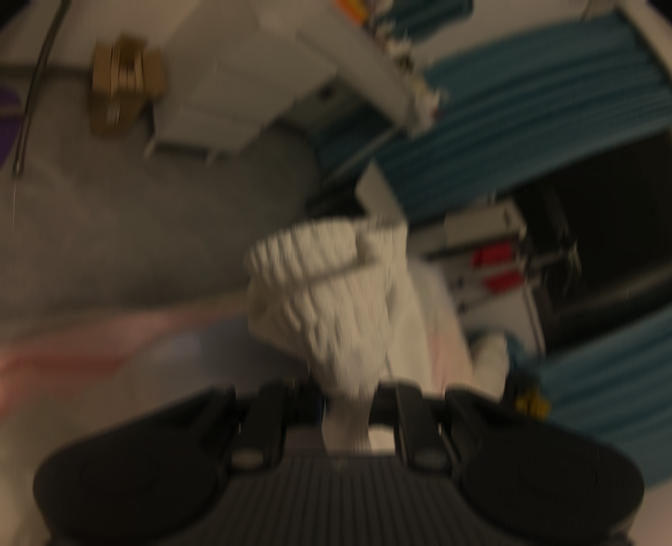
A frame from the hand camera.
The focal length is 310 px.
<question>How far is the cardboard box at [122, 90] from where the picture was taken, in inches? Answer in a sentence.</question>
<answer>Looking through the camera, the cardboard box at [122, 90] is about 26 inches away.</answer>
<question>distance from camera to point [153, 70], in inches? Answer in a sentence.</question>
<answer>The z-distance from the camera to point [153, 70] is 30 inches.</answer>
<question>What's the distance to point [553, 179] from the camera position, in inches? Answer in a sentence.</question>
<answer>Point [553, 179] appears at a camera distance of 60 inches.</answer>
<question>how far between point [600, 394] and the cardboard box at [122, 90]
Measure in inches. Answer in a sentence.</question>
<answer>A string stretched from point [600, 394] to the cardboard box at [122, 90] would measure 104 inches.</answer>
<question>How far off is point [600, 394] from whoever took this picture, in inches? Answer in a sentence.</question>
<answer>Looking through the camera, point [600, 394] is about 53 inches away.</answer>
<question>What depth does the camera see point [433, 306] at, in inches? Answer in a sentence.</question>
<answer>The image puts point [433, 306] at a depth of 26 inches.</answer>
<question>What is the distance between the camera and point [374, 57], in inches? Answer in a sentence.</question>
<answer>The camera sees point [374, 57] at a depth of 35 inches.</answer>
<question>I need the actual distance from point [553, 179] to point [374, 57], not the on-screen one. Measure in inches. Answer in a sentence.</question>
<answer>Going straight from point [553, 179] to point [374, 57] covers 53 inches.</answer>
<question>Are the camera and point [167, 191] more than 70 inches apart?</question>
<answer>no</answer>
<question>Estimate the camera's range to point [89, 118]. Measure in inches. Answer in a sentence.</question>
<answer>Point [89, 118] has a depth from the camera of 30 inches.</answer>
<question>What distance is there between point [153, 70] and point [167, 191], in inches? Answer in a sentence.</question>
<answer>The distance separating point [153, 70] and point [167, 191] is roughly 18 inches.</answer>
